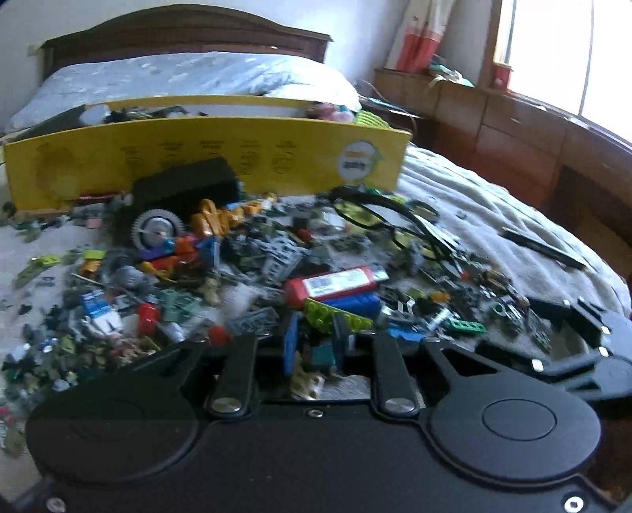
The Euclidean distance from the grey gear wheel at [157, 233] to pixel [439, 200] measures 38.5 centimetres.
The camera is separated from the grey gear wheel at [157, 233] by 19.7 centimetres.
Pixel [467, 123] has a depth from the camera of 142.7 centimetres.
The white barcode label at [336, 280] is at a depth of 19.4 centimetres.
